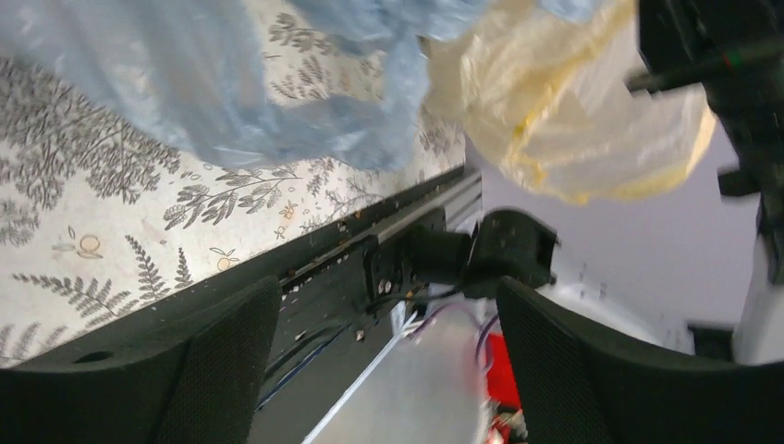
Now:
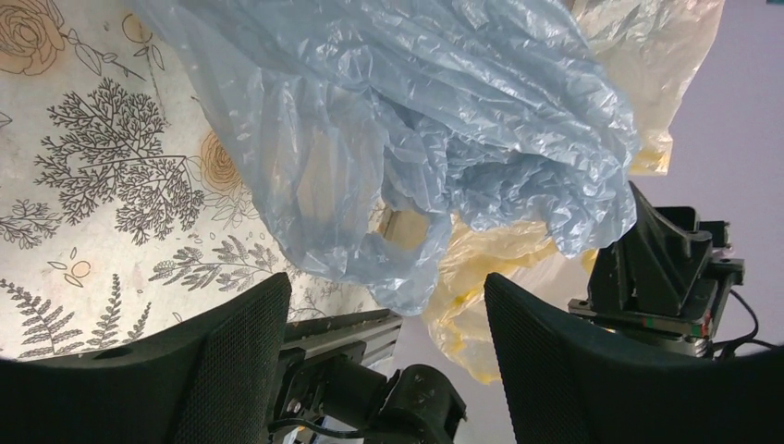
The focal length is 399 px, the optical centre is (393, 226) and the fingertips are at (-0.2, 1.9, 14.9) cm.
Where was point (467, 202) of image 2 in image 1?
[410, 7]
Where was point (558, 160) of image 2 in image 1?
out of view
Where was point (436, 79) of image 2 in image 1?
out of view
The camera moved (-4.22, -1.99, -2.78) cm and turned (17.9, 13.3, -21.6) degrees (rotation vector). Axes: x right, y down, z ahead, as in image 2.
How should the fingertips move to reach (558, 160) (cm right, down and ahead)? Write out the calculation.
Same point in image 1: out of view, so can't triangulate
Estimated depth: about 18.2 cm
Right of the camera = (x - centre x) * depth / focal length = (558 - 393) * 18.2 / 399 = 7.5 cm
Down from the camera = (y - centre y) * depth / focal length = (160 - 226) * 18.2 / 399 = -3.0 cm
From the fingertips = (right, down, depth) - fingertips = (7.5, -3.0, 18.2) - (-0.2, 1.9, 14.9) = (7.7, -4.9, 3.3) cm
Between the fingers? no
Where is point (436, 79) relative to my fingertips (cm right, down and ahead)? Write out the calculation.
Same point in image 1: out of view, so can't triangulate
Estimated depth: about 15.1 cm
Right of the camera = (x - centre x) * depth / focal length = (436 - 393) * 15.1 / 399 = 1.6 cm
Down from the camera = (y - centre y) * depth / focal length = (79 - 226) * 15.1 / 399 = -5.6 cm
From the fingertips = (right, down, depth) - fingertips = (1.6, -5.6, 15.1) - (-0.2, 1.9, 14.9) = (1.8, -7.5, 0.2) cm
Between the fingers? no
